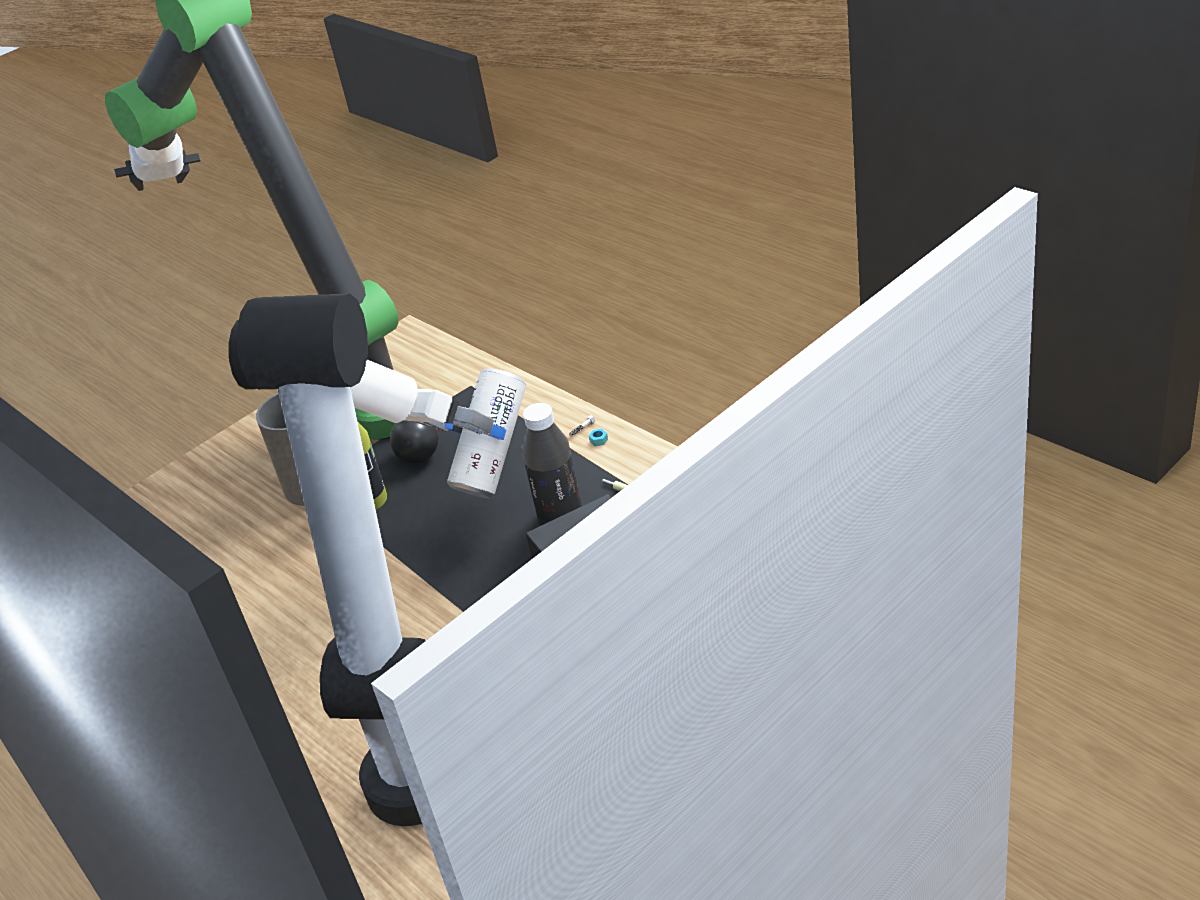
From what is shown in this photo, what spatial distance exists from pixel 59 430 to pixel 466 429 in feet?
7.249

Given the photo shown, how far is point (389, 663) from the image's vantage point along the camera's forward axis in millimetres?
1192

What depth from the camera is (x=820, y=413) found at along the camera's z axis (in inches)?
39.36

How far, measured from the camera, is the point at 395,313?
1.681 m

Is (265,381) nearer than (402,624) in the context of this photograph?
Yes

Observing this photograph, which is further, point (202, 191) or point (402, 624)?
point (202, 191)

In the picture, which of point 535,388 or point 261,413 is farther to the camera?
point 535,388

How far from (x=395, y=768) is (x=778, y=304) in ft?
7.550

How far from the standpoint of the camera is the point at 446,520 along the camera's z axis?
160.6 centimetres

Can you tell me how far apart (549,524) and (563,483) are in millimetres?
92

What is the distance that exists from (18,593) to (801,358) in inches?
22.99

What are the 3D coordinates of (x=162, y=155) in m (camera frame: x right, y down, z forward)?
(-0.520, -0.350, 1.703)

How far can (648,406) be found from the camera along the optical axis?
10.346ft

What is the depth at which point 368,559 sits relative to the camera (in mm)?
1151

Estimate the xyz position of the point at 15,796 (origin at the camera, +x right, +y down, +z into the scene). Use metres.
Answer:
(-1.035, 0.613, 2.536)

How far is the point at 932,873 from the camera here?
1484mm

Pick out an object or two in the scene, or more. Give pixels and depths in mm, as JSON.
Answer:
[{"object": "can", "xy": [482, 448], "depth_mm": 1528}, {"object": "ball", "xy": [413, 441], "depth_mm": 1658}]

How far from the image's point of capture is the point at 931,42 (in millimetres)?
2546
